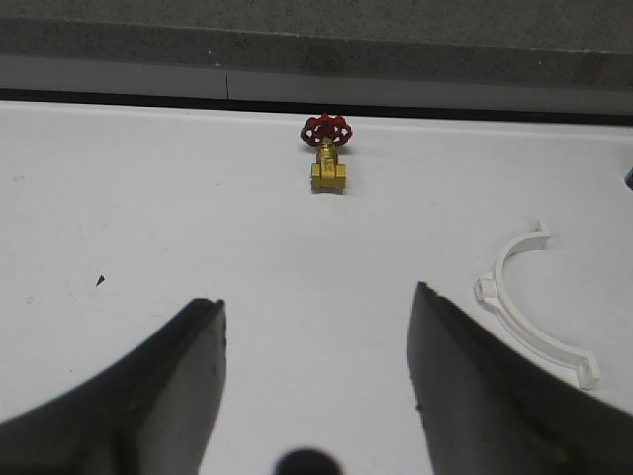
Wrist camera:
additional distance the spot at pixel <496, 294> beyond the spot at pixel <553, 401>:
32.1 cm.
more remote of the spot at pixel <375, 406> and the spot at pixel <539, 32>:
The spot at pixel <539, 32>.
depth diff the spot at pixel <449, 84> - the spot at pixel <111, 272>:
13.8 cm.
measured depth of the spot at pixel <64, 50>:
48.4 cm.
the spot at pixel <539, 32> / the spot at pixel <375, 406> distance:
41.3 cm.
3D dist the spot at pixel <64, 50> to the spot at pixel <553, 401>:
53.6 cm.
